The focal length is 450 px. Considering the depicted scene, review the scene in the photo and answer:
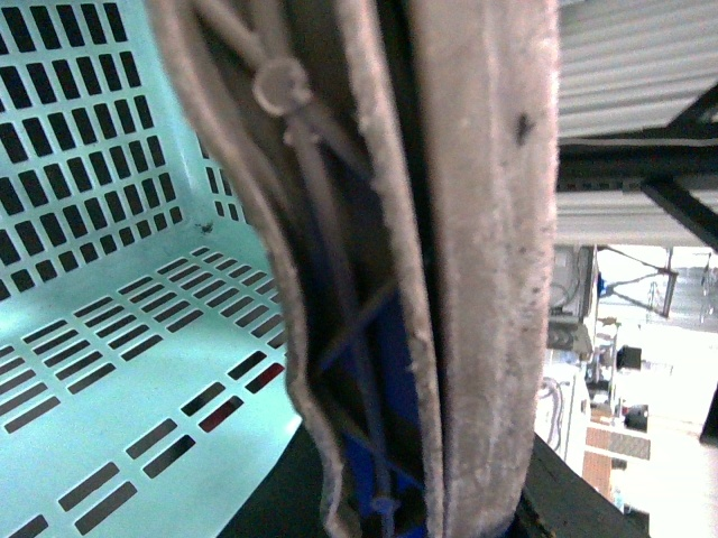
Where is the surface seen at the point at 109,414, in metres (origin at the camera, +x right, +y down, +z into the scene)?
(-0.135, 0.076, 0.241)

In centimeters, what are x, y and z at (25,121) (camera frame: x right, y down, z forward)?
(-19.5, -8.9, 25.9)

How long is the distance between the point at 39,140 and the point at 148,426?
18.3 centimetres

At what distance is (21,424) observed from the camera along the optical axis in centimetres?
23.9

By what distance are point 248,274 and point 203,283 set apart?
0.107 feet

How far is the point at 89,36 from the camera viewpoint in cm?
26.6

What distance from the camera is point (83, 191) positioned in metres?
0.29

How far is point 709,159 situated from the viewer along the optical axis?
2.186 feet

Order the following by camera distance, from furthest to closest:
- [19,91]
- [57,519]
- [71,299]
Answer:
[71,299], [19,91], [57,519]

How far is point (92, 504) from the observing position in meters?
0.20

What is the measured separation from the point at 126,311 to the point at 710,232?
0.74 metres

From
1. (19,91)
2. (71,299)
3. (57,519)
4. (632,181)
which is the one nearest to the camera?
(57,519)

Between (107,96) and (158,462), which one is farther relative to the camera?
(107,96)

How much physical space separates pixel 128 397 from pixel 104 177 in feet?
0.49

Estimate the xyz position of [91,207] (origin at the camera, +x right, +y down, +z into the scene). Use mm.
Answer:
(-181, -45, 301)

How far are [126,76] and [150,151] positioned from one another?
0.168ft

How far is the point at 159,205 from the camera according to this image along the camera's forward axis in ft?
1.10

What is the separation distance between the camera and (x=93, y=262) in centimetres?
31.3

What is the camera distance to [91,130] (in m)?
0.29

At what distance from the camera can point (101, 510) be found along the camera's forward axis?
19.8cm

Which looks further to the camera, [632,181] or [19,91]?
[632,181]

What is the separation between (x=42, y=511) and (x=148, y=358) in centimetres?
9.1

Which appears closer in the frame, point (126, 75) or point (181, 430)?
point (181, 430)
